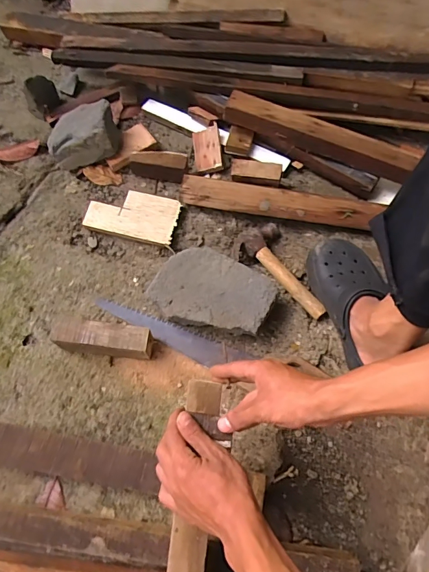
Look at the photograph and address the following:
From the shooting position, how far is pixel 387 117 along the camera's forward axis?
84.2 cm

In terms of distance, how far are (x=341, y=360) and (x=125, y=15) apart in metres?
0.88

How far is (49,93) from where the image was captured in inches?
34.54

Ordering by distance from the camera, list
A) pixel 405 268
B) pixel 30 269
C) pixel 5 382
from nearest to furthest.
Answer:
pixel 405 268, pixel 5 382, pixel 30 269

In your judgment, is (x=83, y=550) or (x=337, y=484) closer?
(x=83, y=550)

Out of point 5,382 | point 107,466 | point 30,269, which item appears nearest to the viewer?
point 107,466

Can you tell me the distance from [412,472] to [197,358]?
0.39 meters

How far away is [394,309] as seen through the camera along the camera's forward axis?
1.855 feet

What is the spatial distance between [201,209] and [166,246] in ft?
0.35

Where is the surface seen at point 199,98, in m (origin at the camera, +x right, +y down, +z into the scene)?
(-0.031, -0.396, 0.856)

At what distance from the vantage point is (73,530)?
545mm

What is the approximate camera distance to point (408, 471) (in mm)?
642

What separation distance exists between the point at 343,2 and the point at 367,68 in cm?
16.3

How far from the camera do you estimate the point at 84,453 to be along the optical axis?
1.967ft

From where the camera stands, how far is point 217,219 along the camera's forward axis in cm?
82.0

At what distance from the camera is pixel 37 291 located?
74.6 centimetres

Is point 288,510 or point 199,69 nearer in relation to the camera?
point 288,510

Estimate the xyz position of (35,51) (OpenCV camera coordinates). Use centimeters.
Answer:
(-43.1, -56.5, 97.8)

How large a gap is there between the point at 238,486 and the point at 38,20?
106.0 cm

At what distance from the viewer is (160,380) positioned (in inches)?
27.03

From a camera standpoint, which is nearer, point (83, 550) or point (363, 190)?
point (83, 550)

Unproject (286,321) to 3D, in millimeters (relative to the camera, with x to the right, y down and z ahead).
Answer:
(129, 64, 725)

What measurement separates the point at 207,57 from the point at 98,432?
755 mm
